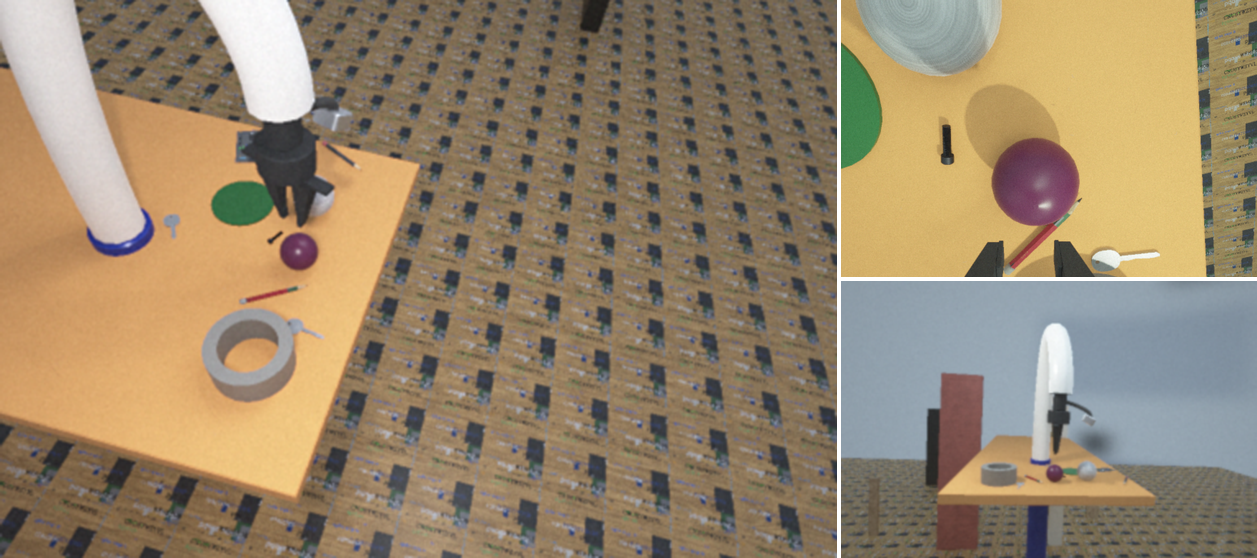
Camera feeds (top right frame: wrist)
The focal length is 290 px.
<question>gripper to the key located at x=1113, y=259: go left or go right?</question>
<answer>right</answer>
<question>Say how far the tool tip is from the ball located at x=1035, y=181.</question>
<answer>4 cm</answer>
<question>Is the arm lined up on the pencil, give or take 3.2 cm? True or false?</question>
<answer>false</answer>
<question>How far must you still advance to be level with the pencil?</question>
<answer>9 cm</answer>
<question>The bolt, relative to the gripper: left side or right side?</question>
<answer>left</answer>
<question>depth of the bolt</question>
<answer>20 cm</answer>
